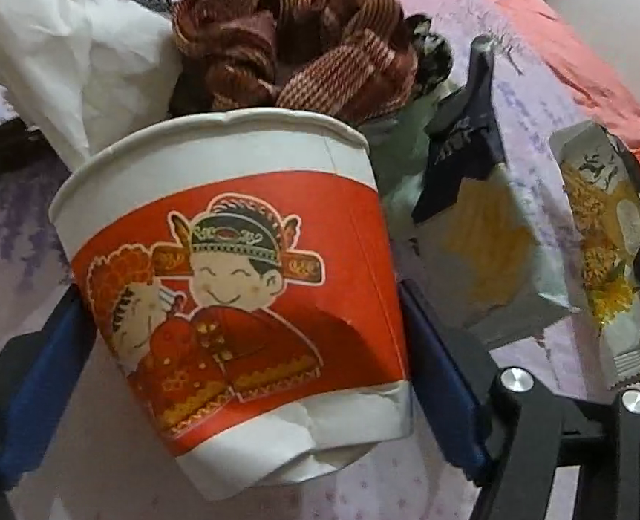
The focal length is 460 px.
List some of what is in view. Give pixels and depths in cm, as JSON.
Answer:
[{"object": "paper cup", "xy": [241, 278], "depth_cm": 9.6}, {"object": "crumpled white tissue", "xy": [24, 19], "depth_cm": 10.3}, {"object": "brown striped scrunchie", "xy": [292, 40], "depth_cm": 15.5}]

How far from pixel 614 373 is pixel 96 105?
265mm

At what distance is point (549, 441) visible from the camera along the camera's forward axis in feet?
0.215

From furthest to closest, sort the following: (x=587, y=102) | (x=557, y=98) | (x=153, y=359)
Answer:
(x=587, y=102) > (x=557, y=98) > (x=153, y=359)

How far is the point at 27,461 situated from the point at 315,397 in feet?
0.195

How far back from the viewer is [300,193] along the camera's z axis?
106mm

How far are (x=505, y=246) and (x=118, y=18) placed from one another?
159 millimetres

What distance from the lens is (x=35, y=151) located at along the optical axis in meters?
0.159

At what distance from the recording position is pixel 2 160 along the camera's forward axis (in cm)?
15.1

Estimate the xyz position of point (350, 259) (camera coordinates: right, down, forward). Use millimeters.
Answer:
(7, 0, 107)

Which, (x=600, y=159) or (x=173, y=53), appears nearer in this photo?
(x=173, y=53)

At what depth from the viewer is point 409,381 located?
0.105 m

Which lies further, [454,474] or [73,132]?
[454,474]

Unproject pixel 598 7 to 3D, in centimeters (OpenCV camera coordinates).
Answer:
(191.3, -148.8, 223.9)

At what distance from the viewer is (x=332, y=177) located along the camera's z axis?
0.367 ft

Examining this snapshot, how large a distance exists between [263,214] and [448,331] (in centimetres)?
4.9

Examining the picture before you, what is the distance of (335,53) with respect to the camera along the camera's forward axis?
0.143m

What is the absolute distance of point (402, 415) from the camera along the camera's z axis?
0.101 metres
